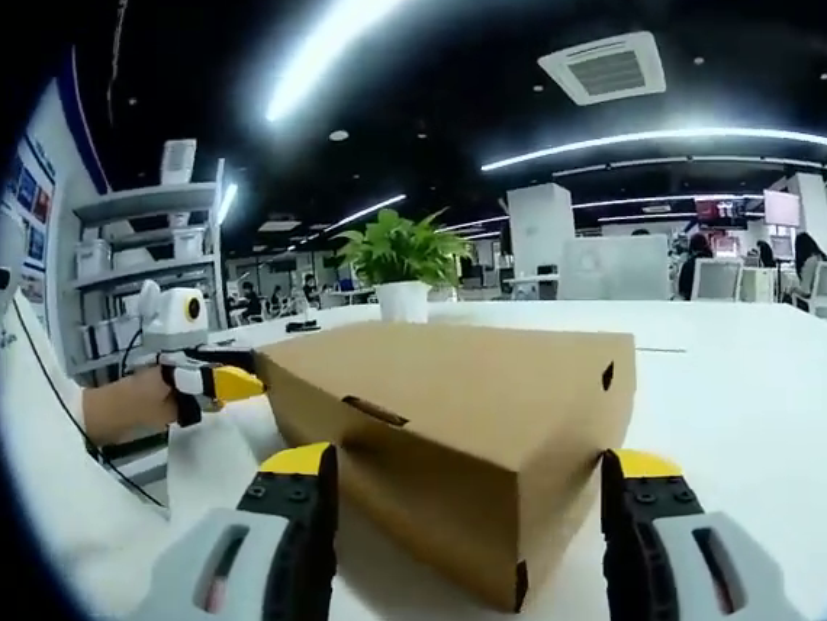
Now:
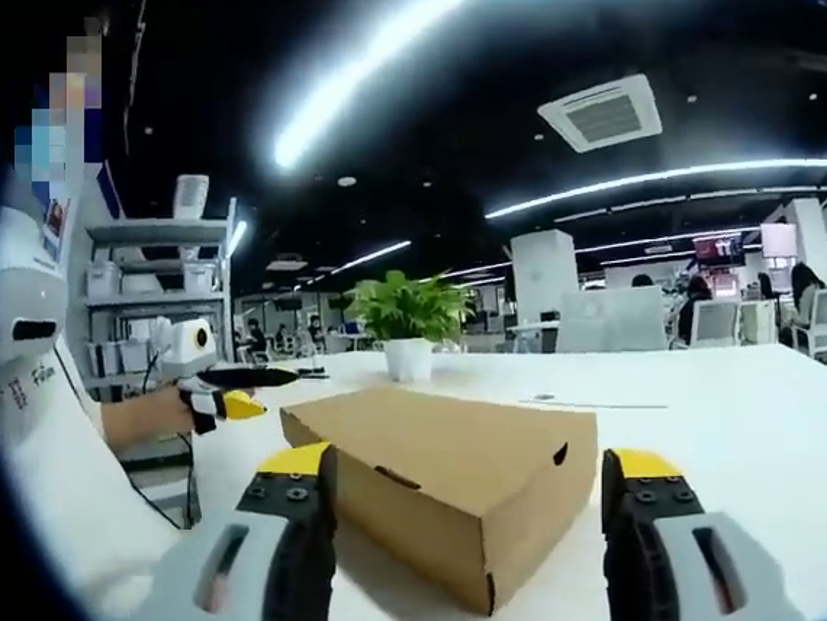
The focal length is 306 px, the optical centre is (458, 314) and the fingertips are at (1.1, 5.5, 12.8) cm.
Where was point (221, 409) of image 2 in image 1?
[209, 388]
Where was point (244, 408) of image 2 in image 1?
[237, 385]
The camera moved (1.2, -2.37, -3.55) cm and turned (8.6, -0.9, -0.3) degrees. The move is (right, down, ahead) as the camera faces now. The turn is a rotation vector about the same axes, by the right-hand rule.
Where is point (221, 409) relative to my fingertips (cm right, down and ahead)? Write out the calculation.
In image 1: (209, 388)
Lens distortion: too large to triangulate
Depth by eye ≈ 21.2 cm
Right of the camera ≈ -22.4 cm
Down from the camera ≈ 9.0 cm
Offset = (right, down, depth) − fingertips = (-22.4, 9.0, 21.2) − (1.1, 5.5, 12.8) = (-23.5, 3.5, 8.4) cm
Between the fingers? no
